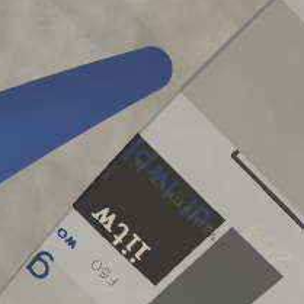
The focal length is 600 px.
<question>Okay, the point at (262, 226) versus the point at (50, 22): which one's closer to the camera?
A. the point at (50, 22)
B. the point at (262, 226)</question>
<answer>B</answer>
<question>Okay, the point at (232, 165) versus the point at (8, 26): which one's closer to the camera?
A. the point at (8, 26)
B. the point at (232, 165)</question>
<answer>B</answer>
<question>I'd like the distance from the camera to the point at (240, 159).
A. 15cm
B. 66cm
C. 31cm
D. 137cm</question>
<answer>C</answer>
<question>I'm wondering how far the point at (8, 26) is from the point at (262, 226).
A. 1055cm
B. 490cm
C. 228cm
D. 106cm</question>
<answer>D</answer>
